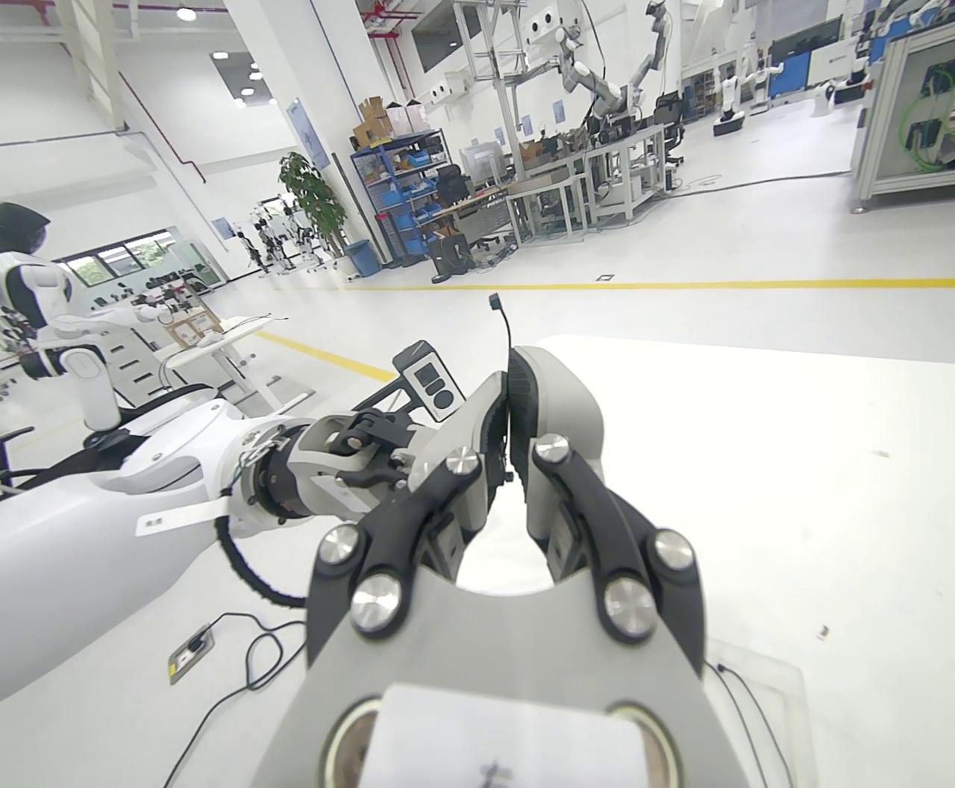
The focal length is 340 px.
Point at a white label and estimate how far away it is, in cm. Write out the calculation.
Position in the image: (433, 737)
Edge pixels: (373, 736), (641, 736)
Size in pixels = 641 - 373 = 268 px
Real size ≈ 3.6 cm
Depth = focal length · real size / size in pixels = 340 · 3.6 / 268 = 4.6 cm
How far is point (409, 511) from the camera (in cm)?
7.3
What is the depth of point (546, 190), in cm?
376.7
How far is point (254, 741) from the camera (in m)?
0.839
